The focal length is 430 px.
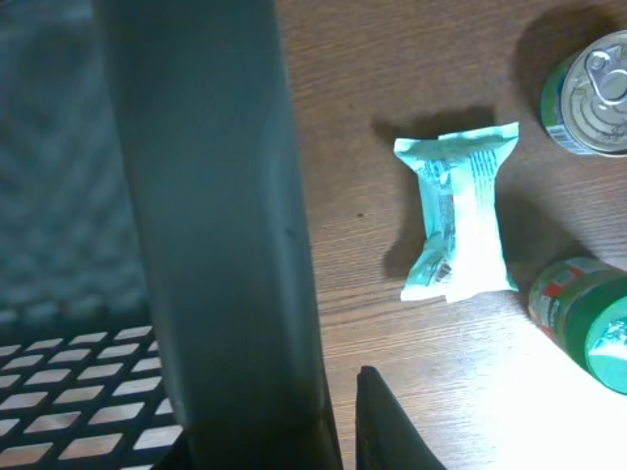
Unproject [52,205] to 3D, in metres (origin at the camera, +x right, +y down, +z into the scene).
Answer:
(-0.204, -0.023, 0.326)

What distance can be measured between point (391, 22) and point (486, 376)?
0.279 metres

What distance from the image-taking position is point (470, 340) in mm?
336

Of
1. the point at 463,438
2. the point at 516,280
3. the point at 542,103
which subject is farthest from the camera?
the point at 463,438

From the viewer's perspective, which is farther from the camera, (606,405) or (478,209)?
(606,405)

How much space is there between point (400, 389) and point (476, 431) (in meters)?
0.072

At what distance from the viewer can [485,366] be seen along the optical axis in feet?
1.113

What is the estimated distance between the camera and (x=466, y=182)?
26.9 cm

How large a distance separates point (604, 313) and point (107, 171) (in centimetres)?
34.2

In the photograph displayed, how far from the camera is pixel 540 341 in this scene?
1.090ft

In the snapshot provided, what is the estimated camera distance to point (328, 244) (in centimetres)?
33.0

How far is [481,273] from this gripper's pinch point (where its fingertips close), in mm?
222

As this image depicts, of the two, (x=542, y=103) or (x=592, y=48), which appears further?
(x=542, y=103)

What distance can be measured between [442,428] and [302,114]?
27.8 centimetres

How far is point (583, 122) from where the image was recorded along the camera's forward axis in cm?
27.2

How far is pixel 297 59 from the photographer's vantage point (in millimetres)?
305

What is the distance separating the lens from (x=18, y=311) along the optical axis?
34.5 centimetres

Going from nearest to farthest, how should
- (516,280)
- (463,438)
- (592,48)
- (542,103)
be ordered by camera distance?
1. (592,48)
2. (542,103)
3. (516,280)
4. (463,438)

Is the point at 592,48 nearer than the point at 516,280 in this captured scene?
Yes

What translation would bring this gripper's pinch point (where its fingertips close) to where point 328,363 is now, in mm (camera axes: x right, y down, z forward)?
(14, 71, 254)

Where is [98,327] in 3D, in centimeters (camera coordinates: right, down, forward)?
(-17.4, 7.5, 33.9)

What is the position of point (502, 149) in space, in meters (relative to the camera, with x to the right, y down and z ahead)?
(0.124, -0.056, 0.280)

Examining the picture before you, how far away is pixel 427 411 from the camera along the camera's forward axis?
0.351 metres

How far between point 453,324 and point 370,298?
6.9 centimetres

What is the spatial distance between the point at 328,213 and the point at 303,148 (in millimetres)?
53

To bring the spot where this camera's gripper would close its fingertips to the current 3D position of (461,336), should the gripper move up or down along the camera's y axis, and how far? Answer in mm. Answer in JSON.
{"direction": "down", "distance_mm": 45}

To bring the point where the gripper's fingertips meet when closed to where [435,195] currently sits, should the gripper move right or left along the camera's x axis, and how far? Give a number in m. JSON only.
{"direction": "right", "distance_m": 0.088}
